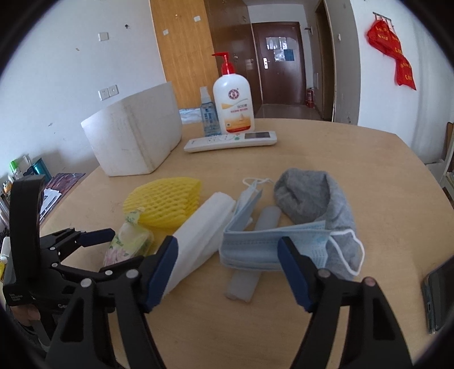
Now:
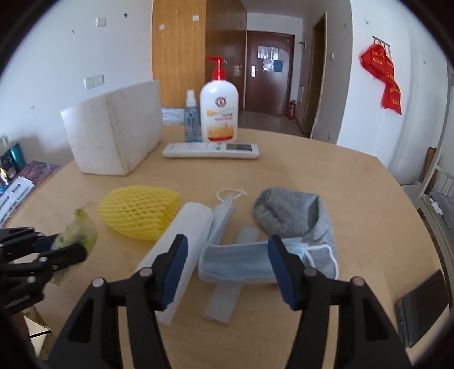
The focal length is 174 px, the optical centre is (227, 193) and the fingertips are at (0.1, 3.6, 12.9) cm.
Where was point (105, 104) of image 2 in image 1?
[123, 109]
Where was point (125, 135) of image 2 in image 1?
[147, 136]
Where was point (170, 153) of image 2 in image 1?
[191, 148]
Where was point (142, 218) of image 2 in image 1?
[168, 207]
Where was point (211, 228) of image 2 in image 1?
[232, 213]
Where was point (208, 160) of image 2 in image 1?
[227, 150]
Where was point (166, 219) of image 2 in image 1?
[190, 205]
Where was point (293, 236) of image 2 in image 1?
[311, 217]
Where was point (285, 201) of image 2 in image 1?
[300, 181]
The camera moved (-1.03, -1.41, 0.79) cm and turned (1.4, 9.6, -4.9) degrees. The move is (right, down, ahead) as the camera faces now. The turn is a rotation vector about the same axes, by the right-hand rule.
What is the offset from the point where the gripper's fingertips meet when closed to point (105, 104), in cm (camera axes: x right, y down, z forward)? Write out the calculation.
In image 1: (123, 109)
Lens distortion: too large to triangulate
Depth by eye ≈ 19.5 cm
Right of the camera ≈ -19.0 cm
Down from the camera ≈ -13.9 cm
From the fingertips = (right, down, depth) - fingertips = (-19.0, -13.9, 19.5) - (0.1, 3.6, 12.9) = (-19.1, -17.5, 6.6) cm
Would the fingertips close on that exact spot? no
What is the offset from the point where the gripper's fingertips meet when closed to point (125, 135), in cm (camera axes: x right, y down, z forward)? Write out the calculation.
In image 1: (147, 136)
Lens distortion: too large to triangulate
Depth by eye ≈ 25.9 cm
Right of the camera ≈ -18.2 cm
Down from the camera ≈ -10.3 cm
From the fingertips = (right, down, depth) - fingertips = (-18.2, -10.3, 25.9) - (0.1, 3.6, 12.9) = (-18.3, -13.9, 13.0) cm
Would the fingertips close on that exact spot? no
